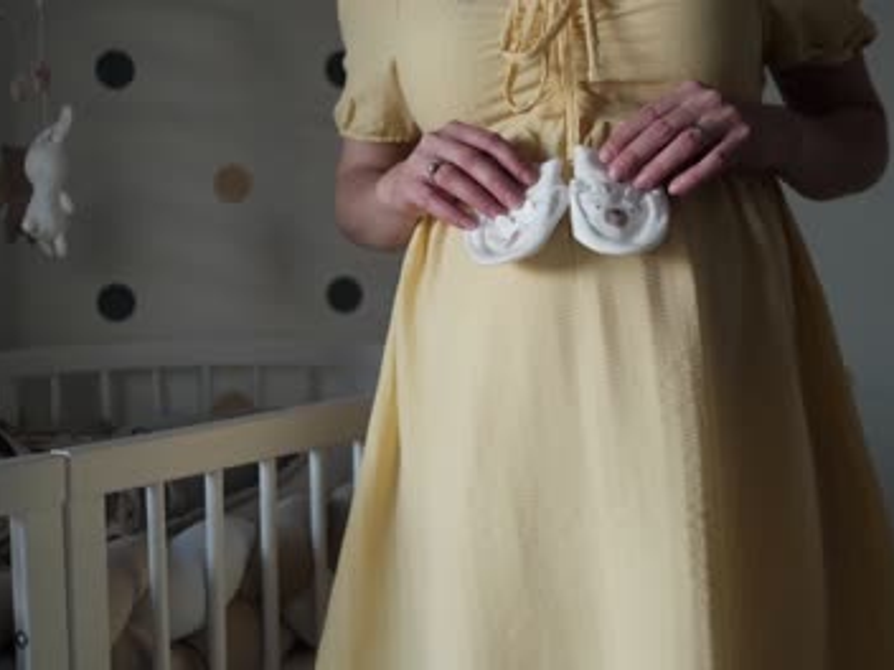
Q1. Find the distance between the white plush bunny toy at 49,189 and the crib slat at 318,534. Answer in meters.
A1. around 0.665 m

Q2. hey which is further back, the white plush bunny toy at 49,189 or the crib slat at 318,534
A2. the white plush bunny toy

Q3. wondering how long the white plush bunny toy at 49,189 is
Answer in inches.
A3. around 7.0 in

